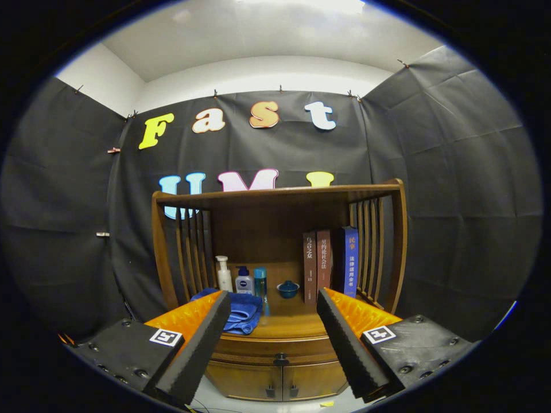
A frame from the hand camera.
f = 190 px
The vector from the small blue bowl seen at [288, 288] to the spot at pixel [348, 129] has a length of 1.250 m.
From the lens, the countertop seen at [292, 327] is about 0.380 m away.
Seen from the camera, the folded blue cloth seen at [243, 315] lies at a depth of 0.380 m.
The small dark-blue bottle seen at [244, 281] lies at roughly 0.567 m from the camera.
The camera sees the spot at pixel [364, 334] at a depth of 0.060 m.
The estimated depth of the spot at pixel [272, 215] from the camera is 0.695 m.
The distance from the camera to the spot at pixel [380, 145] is 1.108 m.
